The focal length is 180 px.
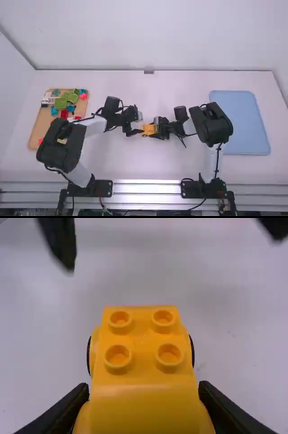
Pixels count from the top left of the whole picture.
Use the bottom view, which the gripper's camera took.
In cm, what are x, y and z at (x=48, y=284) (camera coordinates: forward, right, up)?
(19.0, -10.5, 4.7)

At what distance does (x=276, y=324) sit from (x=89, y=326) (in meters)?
0.156

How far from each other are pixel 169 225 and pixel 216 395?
304 millimetres

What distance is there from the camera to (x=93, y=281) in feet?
0.629

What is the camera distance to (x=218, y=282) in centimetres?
18.7

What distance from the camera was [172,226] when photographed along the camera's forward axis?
292 millimetres

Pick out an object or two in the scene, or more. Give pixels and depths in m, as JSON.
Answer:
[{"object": "yellow car", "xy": [141, 357], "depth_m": 0.067}]

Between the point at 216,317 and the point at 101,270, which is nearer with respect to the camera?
the point at 216,317

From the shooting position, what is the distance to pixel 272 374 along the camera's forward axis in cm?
11.7

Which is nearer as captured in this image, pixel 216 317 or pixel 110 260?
pixel 216 317

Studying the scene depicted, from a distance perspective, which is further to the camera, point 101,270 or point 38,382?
point 101,270

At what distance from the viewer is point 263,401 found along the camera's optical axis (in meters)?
0.106

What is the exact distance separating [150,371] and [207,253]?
0.715 feet

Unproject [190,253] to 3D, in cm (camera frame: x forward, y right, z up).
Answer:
(22.9, 6.0, 9.7)

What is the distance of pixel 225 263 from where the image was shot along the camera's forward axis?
212 millimetres

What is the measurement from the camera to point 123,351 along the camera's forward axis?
70mm

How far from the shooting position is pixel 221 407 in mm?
67

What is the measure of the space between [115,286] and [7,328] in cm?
10.3
